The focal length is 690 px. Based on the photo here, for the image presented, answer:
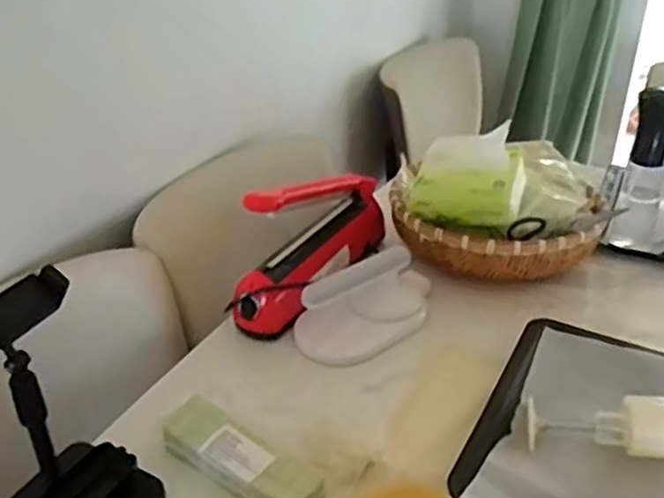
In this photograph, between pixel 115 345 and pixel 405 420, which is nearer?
pixel 405 420

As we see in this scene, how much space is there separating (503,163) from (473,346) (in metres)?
0.242

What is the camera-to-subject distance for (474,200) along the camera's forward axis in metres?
0.896

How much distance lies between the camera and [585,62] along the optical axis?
6.050 feet

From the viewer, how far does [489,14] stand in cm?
198.8

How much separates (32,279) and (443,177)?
542 millimetres

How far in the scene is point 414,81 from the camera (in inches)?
62.43

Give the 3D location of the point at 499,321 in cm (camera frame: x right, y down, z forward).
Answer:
(21.2, 9.2, 88.4)

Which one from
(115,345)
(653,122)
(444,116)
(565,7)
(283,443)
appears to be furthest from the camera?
(565,7)

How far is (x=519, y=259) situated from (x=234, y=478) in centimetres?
46.5

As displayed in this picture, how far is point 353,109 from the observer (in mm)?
1554

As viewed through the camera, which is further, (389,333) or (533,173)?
(533,173)

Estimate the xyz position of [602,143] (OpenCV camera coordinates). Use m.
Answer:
(0.752, -0.295, 1.940)

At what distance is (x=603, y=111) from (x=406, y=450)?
4.894 ft

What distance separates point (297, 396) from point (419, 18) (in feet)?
3.821

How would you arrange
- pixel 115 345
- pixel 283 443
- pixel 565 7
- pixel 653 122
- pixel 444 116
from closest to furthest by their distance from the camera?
pixel 283 443 → pixel 115 345 → pixel 653 122 → pixel 444 116 → pixel 565 7

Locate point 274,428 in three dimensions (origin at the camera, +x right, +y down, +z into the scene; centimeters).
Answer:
(-6.0, 18.7, 71.5)

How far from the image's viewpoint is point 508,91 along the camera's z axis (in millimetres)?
1943

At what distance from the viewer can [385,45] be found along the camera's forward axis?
156.6cm

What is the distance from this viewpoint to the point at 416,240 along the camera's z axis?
0.953 m

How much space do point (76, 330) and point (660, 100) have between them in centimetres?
81.8

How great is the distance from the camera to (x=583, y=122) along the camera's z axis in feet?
6.269

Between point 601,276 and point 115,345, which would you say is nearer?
point 115,345
